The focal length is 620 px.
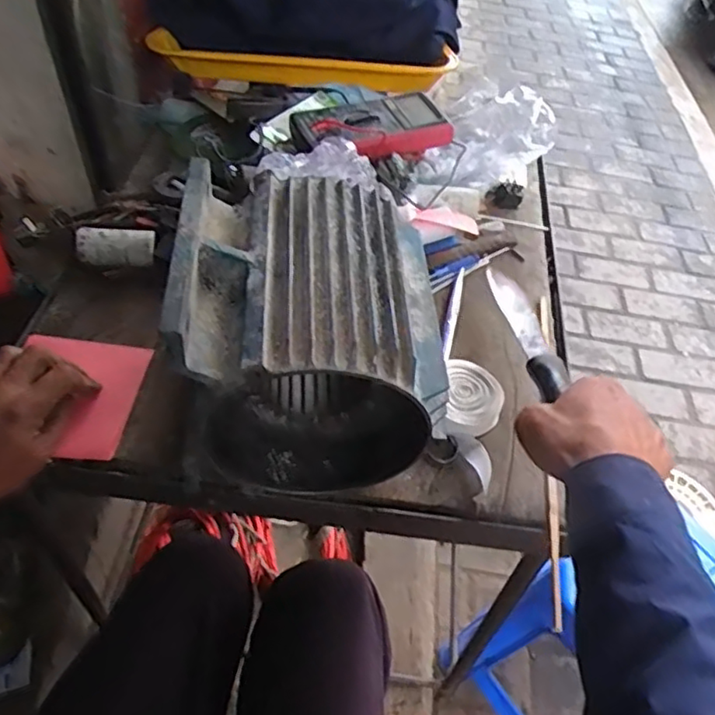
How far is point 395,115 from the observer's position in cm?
75.7

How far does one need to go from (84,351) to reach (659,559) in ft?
1.730

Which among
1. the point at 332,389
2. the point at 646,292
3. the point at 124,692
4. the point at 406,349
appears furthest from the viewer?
the point at 646,292

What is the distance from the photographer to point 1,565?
95.4 centimetres

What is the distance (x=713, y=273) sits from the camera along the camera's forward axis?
2166 millimetres

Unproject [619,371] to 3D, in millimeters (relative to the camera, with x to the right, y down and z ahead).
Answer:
(759, 39, 1803)

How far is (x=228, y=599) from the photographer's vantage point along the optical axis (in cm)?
66.9

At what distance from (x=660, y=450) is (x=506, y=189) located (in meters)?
0.465

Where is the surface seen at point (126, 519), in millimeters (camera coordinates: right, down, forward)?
(-387, 271, 1041)

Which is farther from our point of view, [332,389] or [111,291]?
[111,291]

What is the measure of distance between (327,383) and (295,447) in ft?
0.220

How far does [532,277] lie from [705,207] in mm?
2104

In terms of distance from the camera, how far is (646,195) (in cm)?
247.5

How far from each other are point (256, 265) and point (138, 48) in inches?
24.28

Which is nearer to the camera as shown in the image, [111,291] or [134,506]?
[111,291]

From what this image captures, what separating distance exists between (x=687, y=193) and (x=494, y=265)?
2197mm

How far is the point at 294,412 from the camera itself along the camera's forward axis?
20.16 inches

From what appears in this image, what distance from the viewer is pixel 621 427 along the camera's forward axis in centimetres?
39.8

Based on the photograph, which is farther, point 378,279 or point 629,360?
point 629,360

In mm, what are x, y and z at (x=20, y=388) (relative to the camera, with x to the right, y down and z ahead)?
(-277, 26, 512)

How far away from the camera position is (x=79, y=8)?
0.764 meters

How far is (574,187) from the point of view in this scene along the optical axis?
8.151 feet

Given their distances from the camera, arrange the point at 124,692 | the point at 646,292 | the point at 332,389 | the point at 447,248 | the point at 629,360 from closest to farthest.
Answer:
the point at 332,389, the point at 124,692, the point at 447,248, the point at 629,360, the point at 646,292
